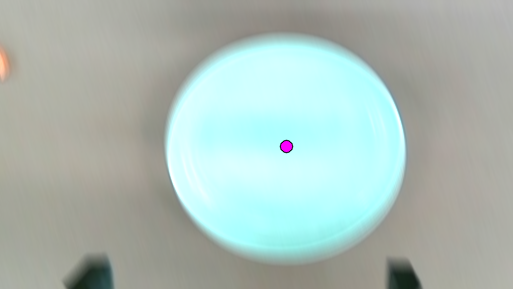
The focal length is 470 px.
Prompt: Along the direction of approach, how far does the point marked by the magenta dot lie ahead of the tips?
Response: 24.9 cm.

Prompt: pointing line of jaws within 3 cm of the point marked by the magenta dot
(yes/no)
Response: Yes.

